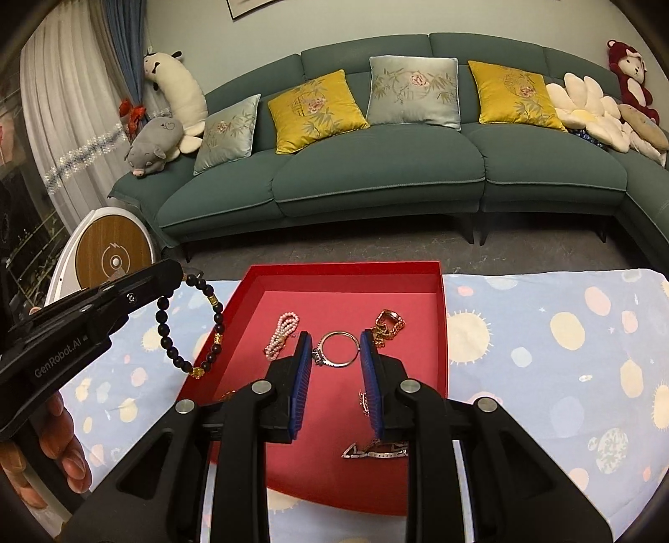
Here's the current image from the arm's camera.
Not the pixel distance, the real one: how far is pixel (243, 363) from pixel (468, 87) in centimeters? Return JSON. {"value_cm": 130.8}
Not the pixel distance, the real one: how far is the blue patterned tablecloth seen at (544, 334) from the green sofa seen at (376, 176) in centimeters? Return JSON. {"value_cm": 64.3}
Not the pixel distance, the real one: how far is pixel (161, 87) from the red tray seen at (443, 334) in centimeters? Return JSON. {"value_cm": 215.1}
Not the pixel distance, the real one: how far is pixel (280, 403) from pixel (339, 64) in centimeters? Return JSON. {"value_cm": 146.3}
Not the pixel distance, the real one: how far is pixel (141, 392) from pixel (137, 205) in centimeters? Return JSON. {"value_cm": 115.8}
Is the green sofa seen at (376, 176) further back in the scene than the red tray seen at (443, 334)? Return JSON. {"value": true}
